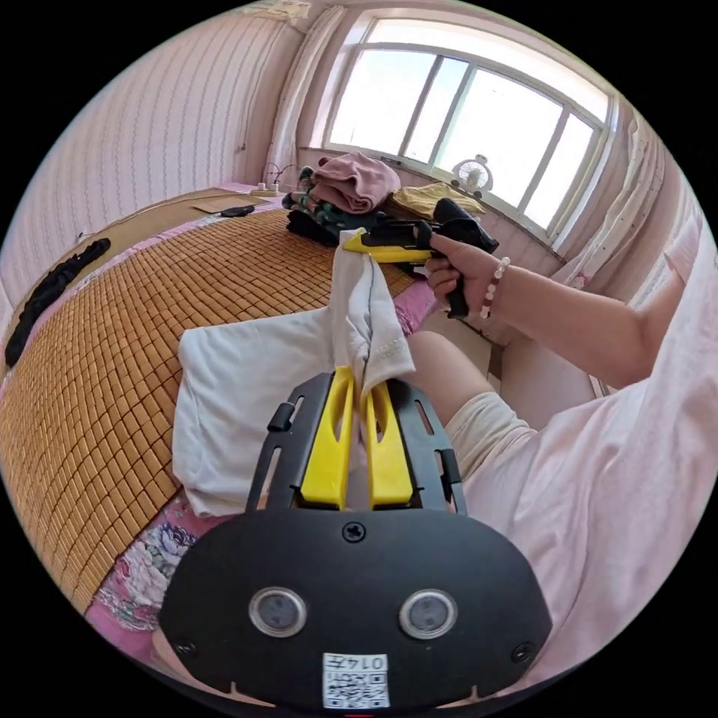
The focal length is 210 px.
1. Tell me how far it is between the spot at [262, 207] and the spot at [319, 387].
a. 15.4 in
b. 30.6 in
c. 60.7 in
c.
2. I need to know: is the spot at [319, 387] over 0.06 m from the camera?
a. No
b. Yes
b.
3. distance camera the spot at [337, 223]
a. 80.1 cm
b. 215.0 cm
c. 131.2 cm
a.
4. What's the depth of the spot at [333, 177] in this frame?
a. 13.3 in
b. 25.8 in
b.
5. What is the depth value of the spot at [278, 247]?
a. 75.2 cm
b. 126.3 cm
a.
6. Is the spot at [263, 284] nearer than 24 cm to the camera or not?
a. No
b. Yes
a.
